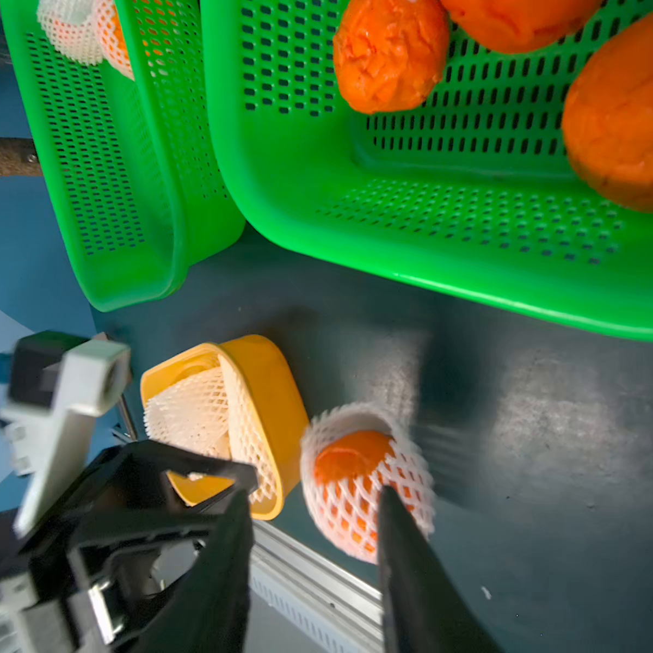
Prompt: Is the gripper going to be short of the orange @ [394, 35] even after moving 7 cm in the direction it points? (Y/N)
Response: Y

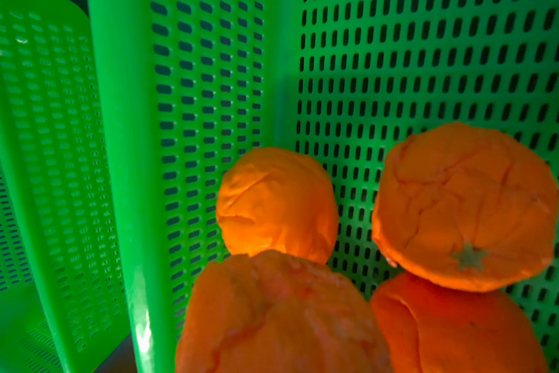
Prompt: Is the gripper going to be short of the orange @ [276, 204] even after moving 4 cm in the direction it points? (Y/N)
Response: Y

